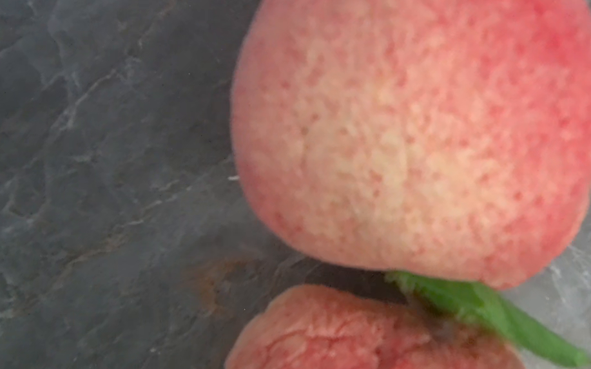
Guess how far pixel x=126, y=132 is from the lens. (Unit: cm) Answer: About 12.6 cm from the camera.
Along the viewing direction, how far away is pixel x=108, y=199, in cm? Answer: Depth: 12.5 cm.
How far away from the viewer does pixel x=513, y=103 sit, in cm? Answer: Somewhere near 5.0 cm.
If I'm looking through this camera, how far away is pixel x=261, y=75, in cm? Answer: The depth is 6.5 cm.
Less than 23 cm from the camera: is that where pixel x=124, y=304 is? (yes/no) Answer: Yes.
